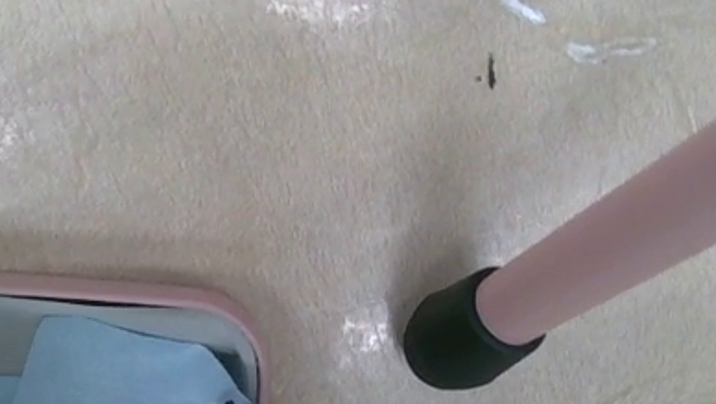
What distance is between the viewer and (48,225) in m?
0.150

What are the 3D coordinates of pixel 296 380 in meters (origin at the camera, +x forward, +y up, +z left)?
(0.162, -0.037, 0.013)

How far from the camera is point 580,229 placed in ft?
0.387

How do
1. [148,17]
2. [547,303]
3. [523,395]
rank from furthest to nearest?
[523,395]
[148,17]
[547,303]

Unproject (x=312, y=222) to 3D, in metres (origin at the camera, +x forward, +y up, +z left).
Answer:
(0.157, -0.004, 0.009)

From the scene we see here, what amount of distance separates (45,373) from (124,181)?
4.0 centimetres

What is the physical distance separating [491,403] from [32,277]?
0.098 meters

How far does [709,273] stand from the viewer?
0.561 ft

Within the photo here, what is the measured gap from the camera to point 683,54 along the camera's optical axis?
0.535 feet

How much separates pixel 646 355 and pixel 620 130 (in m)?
0.048

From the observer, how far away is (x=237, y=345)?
14.8 centimetres

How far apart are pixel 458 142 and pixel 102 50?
7.0cm

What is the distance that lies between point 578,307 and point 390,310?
0.047m

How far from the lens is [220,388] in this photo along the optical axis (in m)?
0.145

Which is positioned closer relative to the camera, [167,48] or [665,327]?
[167,48]

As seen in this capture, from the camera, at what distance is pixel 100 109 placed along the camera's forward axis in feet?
0.486

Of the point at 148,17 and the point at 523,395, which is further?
the point at 523,395

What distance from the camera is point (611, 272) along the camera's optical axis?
11.5 cm

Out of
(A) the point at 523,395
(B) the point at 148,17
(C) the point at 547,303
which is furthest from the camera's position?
(A) the point at 523,395

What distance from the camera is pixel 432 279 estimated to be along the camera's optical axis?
0.533ft

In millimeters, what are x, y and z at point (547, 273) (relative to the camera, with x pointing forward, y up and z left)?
(124, -11, -29)

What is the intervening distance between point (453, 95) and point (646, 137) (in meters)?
0.040

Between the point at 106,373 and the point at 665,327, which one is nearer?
the point at 106,373
